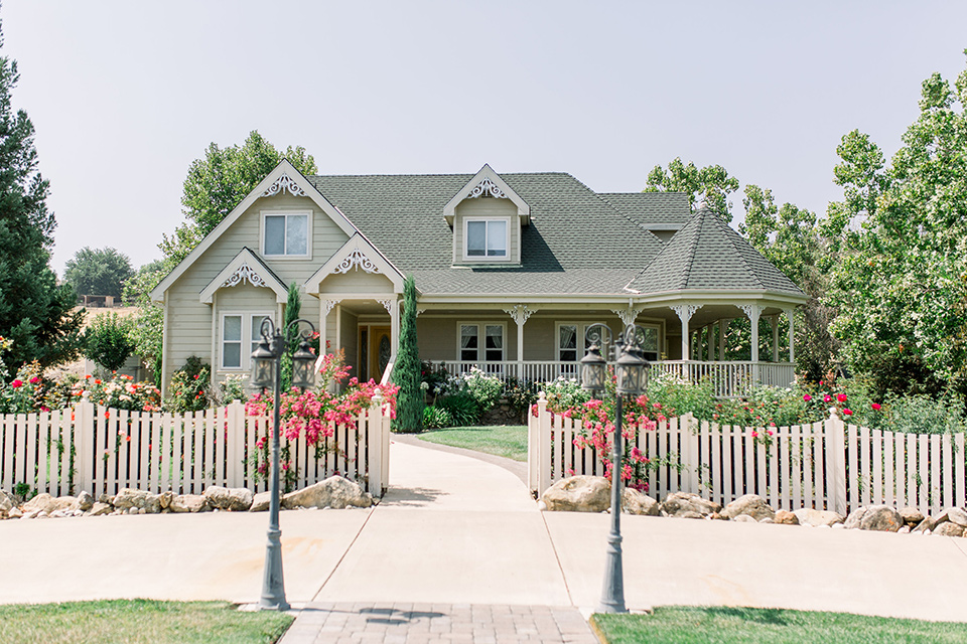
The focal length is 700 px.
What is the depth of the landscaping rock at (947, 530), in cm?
868.0
